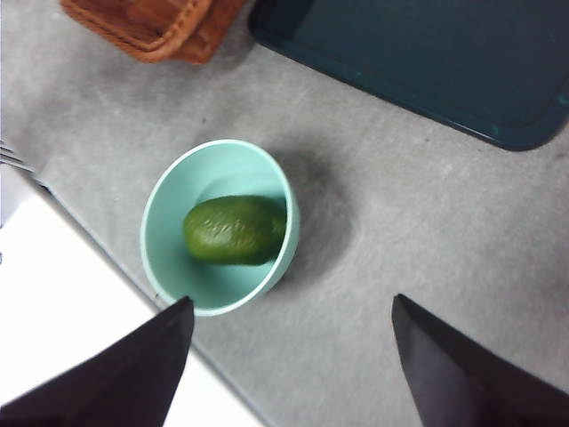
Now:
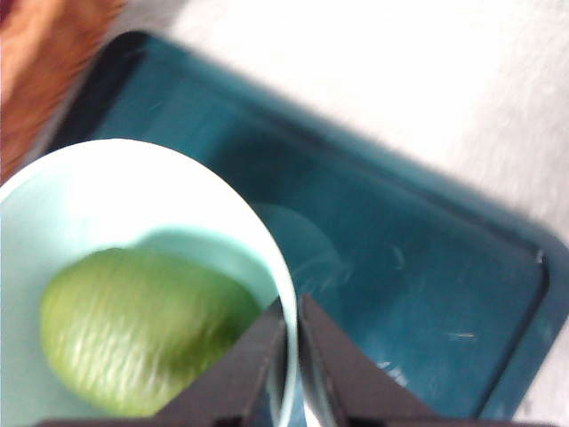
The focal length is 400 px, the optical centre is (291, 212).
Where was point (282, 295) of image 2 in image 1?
moved
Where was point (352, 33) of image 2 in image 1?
out of view
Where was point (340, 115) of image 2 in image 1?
out of view
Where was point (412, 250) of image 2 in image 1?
out of view
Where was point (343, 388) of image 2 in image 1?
on the gripper
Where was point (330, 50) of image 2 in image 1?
out of view
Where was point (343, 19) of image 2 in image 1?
out of view
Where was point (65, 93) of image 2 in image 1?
out of view
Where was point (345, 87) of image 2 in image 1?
out of view
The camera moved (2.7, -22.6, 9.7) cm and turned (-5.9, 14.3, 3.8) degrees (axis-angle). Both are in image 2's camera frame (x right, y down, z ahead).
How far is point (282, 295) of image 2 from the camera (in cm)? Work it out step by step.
Match in image 1: it moved, so can't triangulate
Depth by eye: about 10.8 cm
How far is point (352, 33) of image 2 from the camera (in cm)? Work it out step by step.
Match in image 1: out of view, so can't triangulate
Depth by eye: about 20.8 cm
